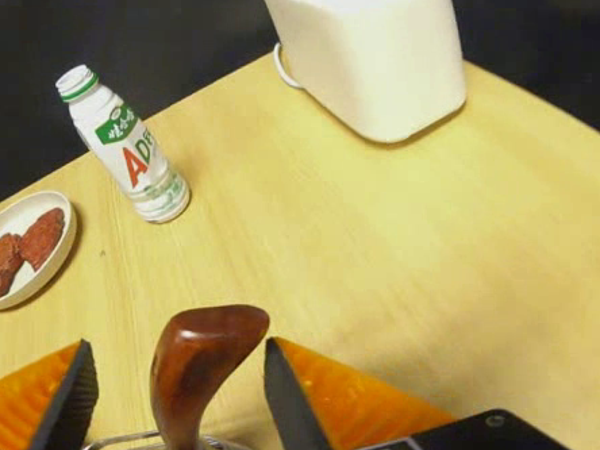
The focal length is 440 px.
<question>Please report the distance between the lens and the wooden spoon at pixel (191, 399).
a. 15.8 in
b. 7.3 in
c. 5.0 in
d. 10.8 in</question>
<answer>c</answer>
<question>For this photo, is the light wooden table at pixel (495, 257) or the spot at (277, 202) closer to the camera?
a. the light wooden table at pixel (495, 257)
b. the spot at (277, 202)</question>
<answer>a</answer>
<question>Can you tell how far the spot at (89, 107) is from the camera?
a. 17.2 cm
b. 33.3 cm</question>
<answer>b</answer>
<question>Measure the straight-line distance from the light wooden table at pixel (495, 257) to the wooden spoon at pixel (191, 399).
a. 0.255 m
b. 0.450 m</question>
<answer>a</answer>
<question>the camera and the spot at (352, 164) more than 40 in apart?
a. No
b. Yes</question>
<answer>a</answer>
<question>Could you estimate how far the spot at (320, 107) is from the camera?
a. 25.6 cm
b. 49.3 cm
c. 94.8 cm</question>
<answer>b</answer>
